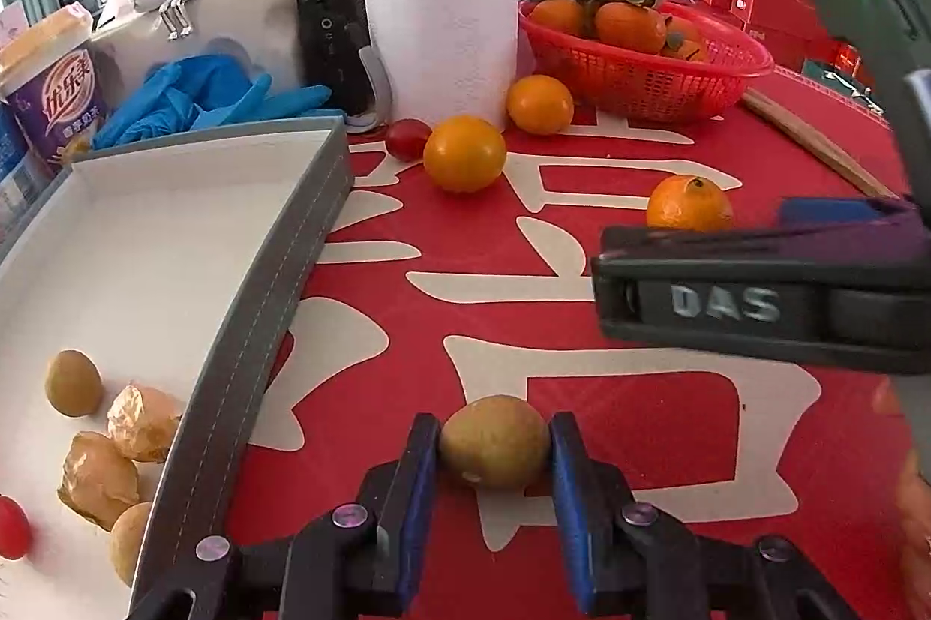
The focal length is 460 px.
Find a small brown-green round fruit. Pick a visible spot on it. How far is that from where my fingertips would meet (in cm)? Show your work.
Where the fingertips would meet: pixel (489, 433), depth ≈ 13.1 cm
Small brown-green round fruit: pixel (496, 441), depth ≈ 10.5 cm
Forward = object depth − fingertip depth = 10.5 − 13.1 = -2.6 cm
Right of the fingertips ≈ 0.2 cm
Down from the fingertips ≈ -0.5 cm
Distance = √(forward² + right² + down²) = √((-2.6)² + 0.2² + (-0.5)²) = 2.7 cm
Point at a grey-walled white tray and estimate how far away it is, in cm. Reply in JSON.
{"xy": [293, 259], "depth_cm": 15.4}
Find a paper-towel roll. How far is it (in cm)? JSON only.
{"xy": [439, 31], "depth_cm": 18.4}
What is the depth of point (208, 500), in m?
0.10
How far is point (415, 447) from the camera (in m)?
0.10
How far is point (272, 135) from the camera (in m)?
0.19
